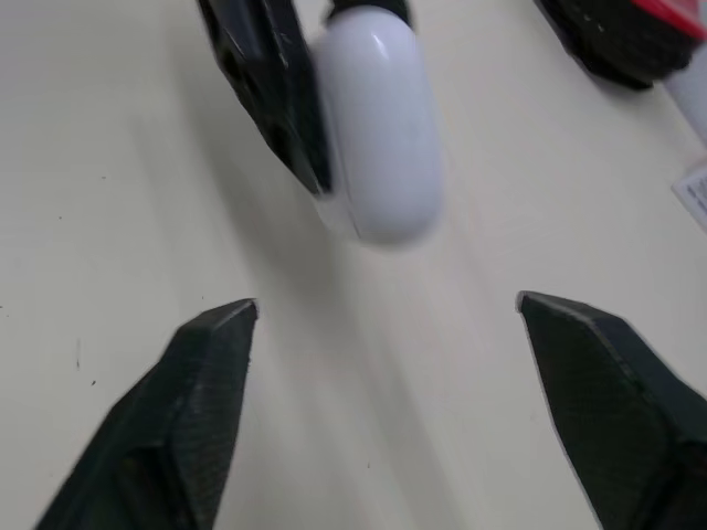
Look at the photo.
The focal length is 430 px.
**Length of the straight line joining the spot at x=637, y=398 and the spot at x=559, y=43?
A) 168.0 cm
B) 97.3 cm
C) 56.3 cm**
C

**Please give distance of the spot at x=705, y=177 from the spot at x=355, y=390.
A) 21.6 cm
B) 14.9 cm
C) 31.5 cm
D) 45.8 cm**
D

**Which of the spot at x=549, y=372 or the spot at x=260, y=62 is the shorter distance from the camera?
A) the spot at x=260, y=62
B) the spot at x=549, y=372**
B

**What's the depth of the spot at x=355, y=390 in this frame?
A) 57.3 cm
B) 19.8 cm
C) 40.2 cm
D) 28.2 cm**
B

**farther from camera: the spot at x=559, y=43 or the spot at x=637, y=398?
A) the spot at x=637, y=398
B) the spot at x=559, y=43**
B

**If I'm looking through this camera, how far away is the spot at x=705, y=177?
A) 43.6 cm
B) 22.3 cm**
A

